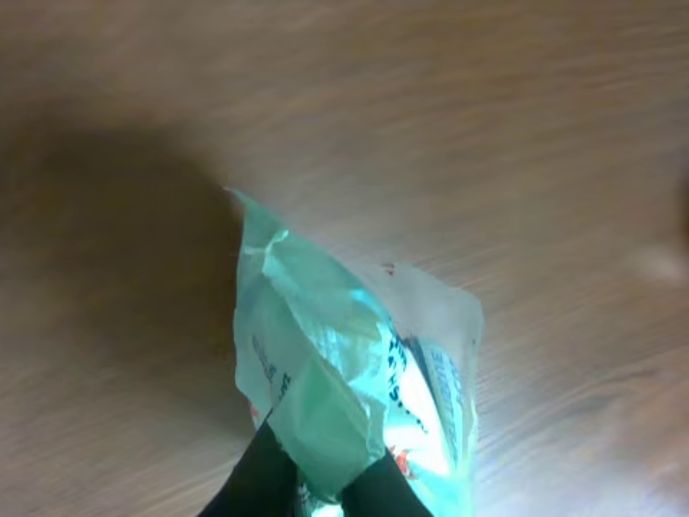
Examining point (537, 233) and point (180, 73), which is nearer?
point (180, 73)

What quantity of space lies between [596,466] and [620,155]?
0.18 m

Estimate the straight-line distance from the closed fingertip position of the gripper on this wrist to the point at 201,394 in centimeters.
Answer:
6.0

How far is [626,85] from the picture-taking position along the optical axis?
222 millimetres

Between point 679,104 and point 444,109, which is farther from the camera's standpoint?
point 679,104

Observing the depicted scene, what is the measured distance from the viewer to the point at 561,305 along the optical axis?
0.23 m

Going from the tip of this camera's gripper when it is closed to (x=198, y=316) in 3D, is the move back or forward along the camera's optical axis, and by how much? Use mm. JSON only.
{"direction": "forward", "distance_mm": 40}

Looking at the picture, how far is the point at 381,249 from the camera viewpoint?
6.51 inches

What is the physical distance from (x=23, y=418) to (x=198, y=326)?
0.05 meters

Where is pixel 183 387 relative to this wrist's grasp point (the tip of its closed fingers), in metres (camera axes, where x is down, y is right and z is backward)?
(0.004, -0.042, -0.042)

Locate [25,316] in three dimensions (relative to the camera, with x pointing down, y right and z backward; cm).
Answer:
(1.5, -8.0, -11.1)

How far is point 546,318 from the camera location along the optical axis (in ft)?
0.73

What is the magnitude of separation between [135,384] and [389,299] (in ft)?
0.28

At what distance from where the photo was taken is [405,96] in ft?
0.52

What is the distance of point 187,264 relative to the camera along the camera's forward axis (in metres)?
0.13

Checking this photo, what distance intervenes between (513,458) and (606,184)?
0.14 metres

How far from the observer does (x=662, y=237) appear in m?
0.27

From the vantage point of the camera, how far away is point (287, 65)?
0.13 m

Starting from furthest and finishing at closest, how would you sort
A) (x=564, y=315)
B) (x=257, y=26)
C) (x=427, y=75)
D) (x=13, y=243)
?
(x=564, y=315) > (x=427, y=75) > (x=257, y=26) > (x=13, y=243)

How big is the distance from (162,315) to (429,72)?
4.65 inches

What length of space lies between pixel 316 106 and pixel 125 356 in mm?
92

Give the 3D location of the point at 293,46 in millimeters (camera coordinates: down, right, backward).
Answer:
(-62, -15, -134)

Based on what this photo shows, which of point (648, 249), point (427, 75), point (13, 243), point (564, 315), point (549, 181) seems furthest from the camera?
point (648, 249)

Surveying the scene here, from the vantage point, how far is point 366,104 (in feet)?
0.49

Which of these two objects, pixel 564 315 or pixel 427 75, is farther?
pixel 564 315

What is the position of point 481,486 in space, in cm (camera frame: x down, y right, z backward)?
(10.8, 6.5, -22.4)

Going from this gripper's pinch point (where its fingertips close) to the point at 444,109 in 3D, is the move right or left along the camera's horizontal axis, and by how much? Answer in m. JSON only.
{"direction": "right", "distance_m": 0.041}
